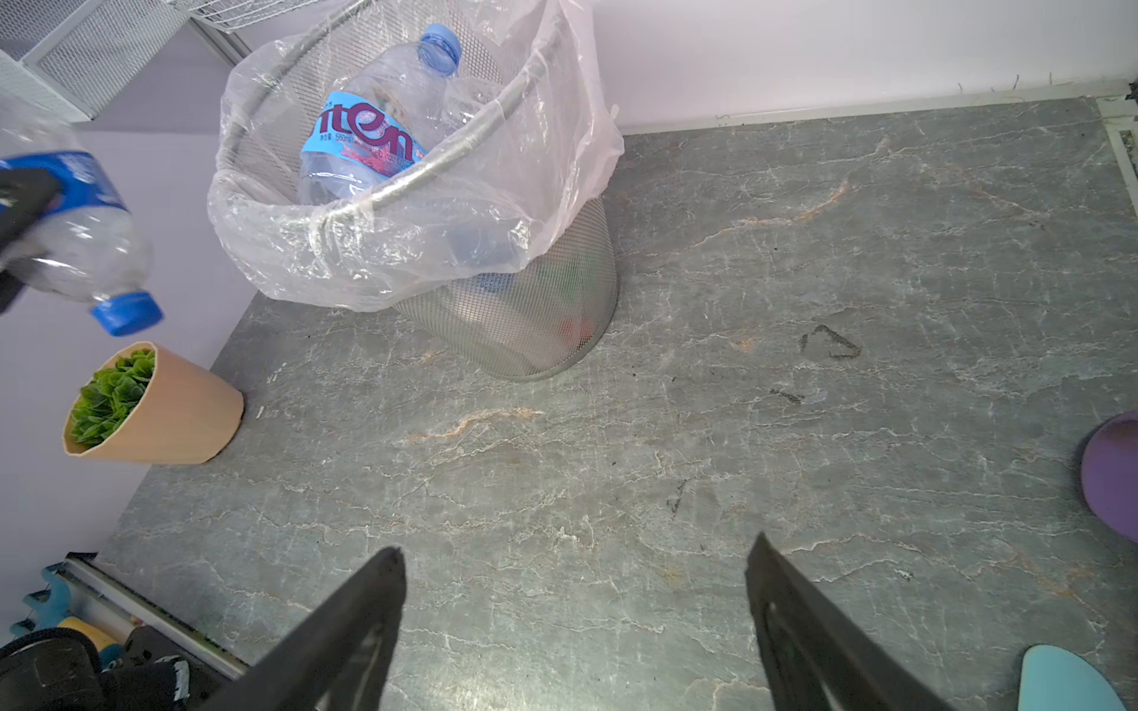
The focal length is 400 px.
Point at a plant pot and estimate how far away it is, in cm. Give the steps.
Position in the image: (179, 425)
Opposite edges: (150, 462), (159, 345)
Size in pixels = √((159 − 150)² + (462 − 345)²) = 117 px
True size ≈ 13.7 cm
Depth = focal length × true size / size in pixels = 400 × 13.7 / 117 = 46.8 cm
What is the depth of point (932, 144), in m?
0.436
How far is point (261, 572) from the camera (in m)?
0.457
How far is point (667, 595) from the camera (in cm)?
33.1
